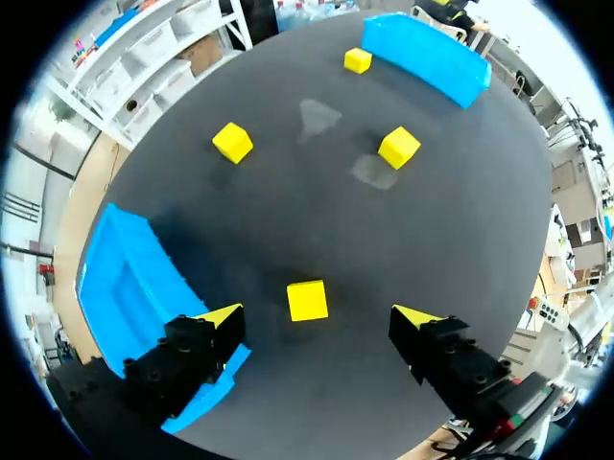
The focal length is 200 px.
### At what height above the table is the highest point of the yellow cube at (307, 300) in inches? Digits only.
1.1

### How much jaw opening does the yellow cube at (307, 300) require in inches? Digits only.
1.2

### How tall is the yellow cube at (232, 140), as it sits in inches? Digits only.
1.2

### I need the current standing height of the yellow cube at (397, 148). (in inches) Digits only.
1.1

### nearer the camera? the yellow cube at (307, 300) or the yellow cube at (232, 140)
yellow cube at (307, 300)

